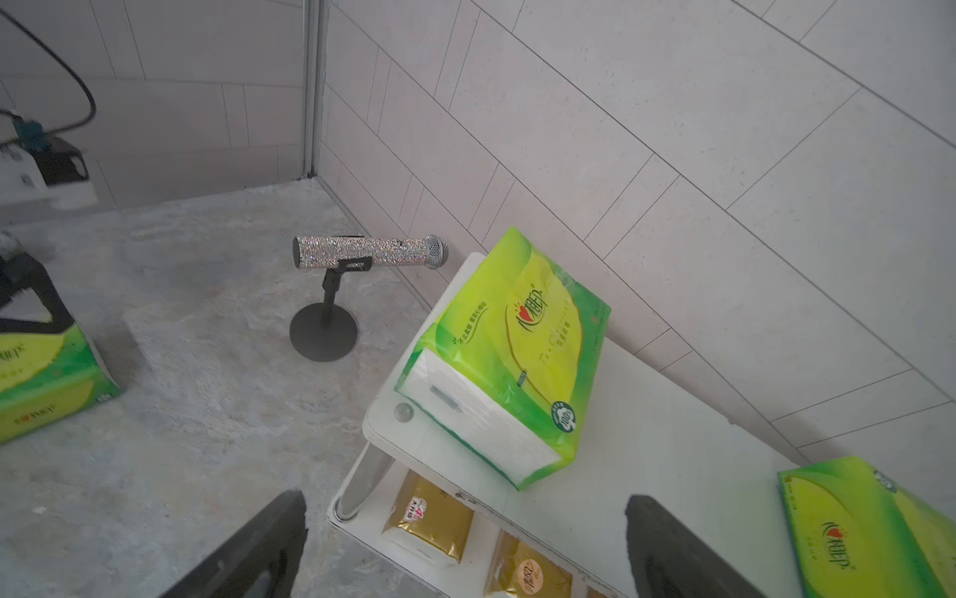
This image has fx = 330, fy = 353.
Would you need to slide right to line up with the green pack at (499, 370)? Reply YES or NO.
YES
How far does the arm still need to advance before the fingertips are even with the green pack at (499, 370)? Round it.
3in
